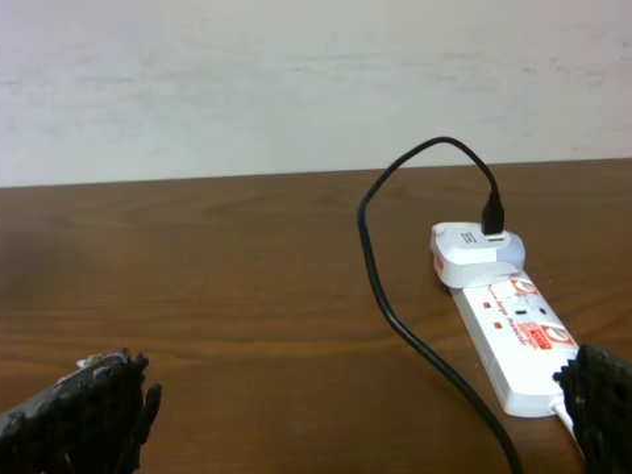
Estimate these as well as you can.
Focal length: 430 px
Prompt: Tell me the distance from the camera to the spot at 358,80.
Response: From the viewpoint of this photo, the spot at 358,80 is 55.0 cm away.

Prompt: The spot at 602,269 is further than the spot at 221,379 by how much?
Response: Along the optical axis, the spot at 602,269 is offset behind the spot at 221,379 by 7.5 cm.

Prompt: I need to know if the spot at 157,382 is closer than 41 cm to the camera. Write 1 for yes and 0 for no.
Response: 1

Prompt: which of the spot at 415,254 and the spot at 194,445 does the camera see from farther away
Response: Of the spot at 415,254 and the spot at 194,445, the one with the larger depth is the spot at 415,254.

